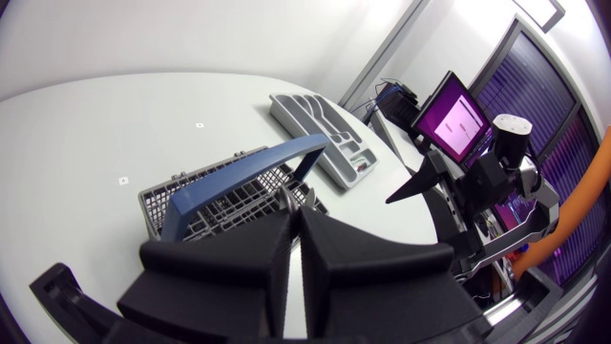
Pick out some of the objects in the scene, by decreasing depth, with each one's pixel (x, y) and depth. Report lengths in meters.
computer monitor: [451, 118]; 1.145 m
gray cutlery tray: [348, 160]; 0.622 m
gray dishwasher cutlery basket: [258, 210]; 0.254 m

